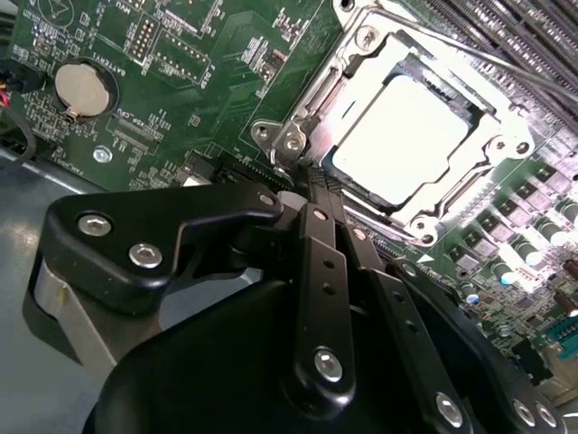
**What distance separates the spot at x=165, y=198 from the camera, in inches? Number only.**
3.6

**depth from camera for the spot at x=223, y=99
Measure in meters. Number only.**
0.142

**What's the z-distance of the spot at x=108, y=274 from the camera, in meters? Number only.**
0.067

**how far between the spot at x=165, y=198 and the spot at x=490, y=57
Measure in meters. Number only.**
0.125

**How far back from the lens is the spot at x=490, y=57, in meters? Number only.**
0.131

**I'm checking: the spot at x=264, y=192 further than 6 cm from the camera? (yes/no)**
Yes

